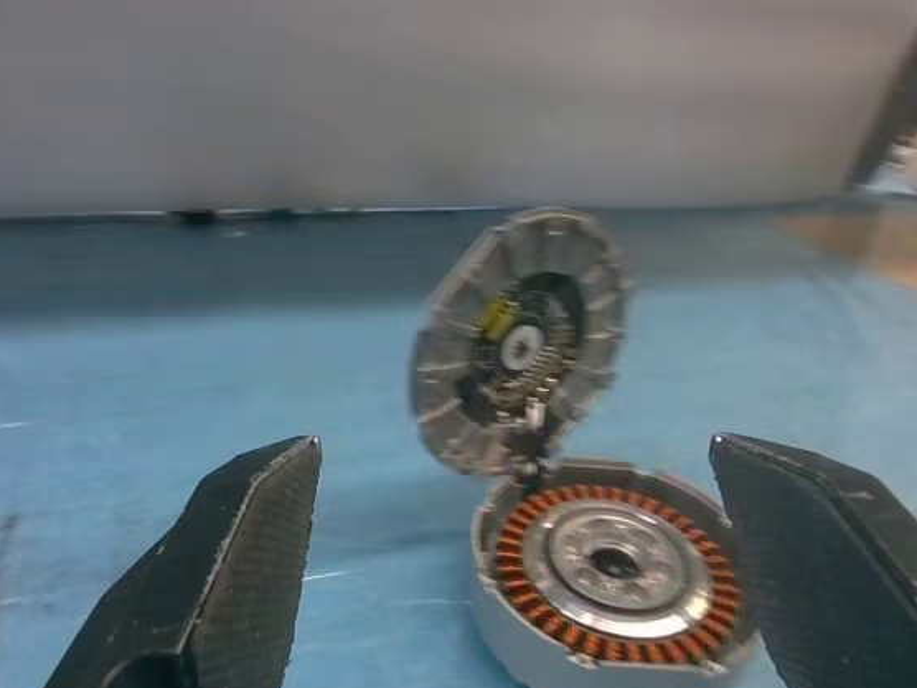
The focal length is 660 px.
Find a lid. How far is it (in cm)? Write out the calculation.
Location: (518, 342)
Edges: (432, 451), (606, 231)
Apparent size = sqrt((606 - 432)**2 + (451 - 231)**2) = 280 px
Real size ~ 9.4 cm
Distance from the camera = focal length * real size / apparent size = 660 * 9.4 / 280 = 22.2 cm
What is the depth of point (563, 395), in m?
0.240
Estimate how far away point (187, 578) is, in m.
0.067
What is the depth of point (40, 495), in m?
0.251
